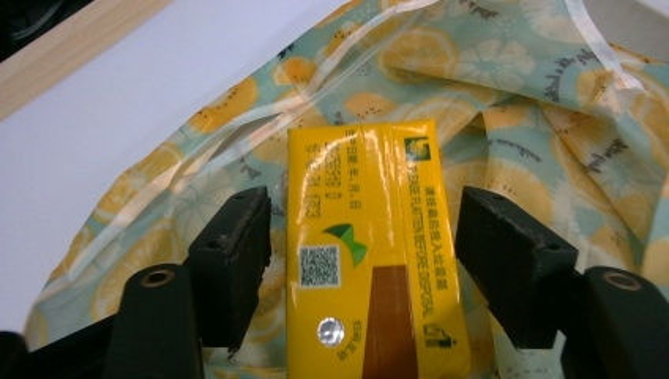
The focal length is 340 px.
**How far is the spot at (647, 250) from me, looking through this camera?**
12.9 centimeters.

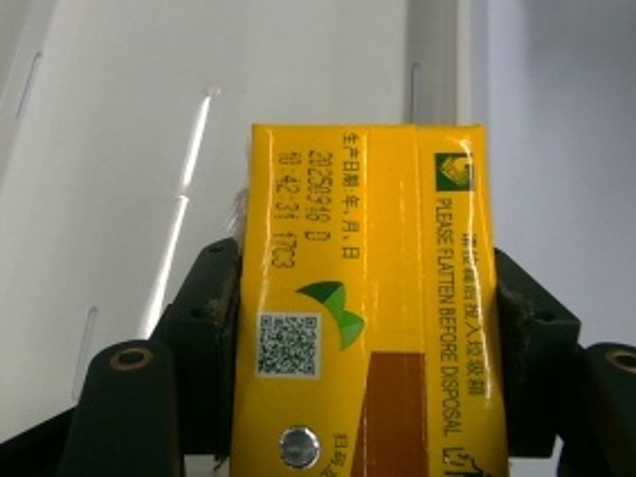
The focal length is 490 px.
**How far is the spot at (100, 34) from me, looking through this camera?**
22.6 centimeters.

